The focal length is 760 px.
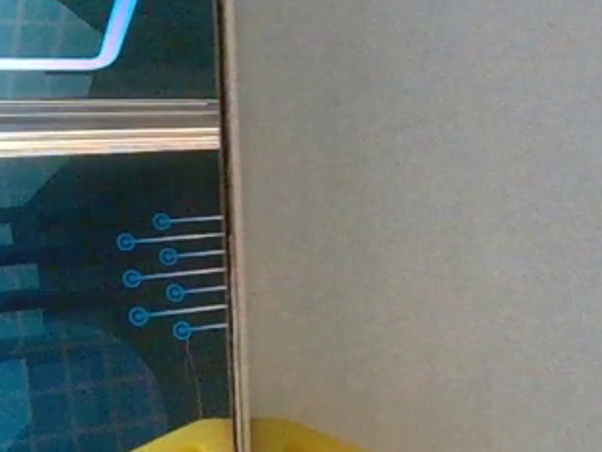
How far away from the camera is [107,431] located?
647 mm

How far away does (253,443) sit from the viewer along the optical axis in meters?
0.085

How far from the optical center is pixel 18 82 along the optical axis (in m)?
0.665

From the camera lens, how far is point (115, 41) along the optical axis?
0.645 m

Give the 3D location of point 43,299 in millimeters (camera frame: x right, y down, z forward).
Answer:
(-229, 66, 665)

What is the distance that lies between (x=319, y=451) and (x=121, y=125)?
684 millimetres

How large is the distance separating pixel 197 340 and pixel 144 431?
9.6 cm

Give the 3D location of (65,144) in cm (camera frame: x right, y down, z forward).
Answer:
(-22.8, -7.9, 71.6)

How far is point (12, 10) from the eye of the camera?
1.884 feet

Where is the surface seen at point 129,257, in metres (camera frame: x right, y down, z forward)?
(-0.164, 0.029, 0.714)

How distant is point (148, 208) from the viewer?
0.742 meters

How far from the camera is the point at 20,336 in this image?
646mm

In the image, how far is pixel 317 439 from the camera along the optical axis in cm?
8.5

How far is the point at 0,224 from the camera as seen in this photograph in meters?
0.675
